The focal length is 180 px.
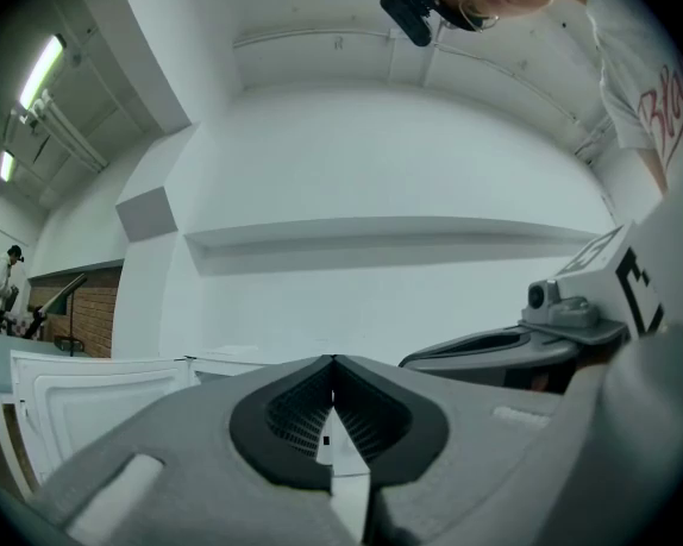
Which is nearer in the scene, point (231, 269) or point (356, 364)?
point (356, 364)

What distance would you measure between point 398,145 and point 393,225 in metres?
0.49

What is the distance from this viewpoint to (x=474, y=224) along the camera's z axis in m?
0.74

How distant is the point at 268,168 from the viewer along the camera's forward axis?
0.75 metres

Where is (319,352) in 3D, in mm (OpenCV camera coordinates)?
(-85, 315, 674)

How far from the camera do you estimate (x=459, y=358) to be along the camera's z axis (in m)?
0.09

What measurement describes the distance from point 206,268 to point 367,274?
2.548ft

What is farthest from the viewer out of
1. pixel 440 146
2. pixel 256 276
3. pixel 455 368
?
pixel 440 146

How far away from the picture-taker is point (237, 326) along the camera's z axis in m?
0.69

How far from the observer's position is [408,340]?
69.0cm

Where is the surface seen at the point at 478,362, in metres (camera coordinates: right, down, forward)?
(0.072, 0.047, 0.077)

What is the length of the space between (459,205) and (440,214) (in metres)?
0.14

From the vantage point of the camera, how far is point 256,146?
0.81 meters

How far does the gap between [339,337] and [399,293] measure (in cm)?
30.7

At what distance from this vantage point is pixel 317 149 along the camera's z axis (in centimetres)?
79.1

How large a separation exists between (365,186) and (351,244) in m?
0.26

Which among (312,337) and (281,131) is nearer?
(312,337)

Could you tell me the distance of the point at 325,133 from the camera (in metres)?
0.84

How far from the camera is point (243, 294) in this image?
0.73 meters

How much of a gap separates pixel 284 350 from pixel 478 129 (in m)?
1.98

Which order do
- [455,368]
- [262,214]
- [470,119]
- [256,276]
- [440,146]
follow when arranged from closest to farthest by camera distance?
[455,368]
[262,214]
[256,276]
[440,146]
[470,119]

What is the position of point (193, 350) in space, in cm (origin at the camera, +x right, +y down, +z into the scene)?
(-65.9, 35.3, 63.5)

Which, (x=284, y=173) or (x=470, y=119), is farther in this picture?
(x=470, y=119)
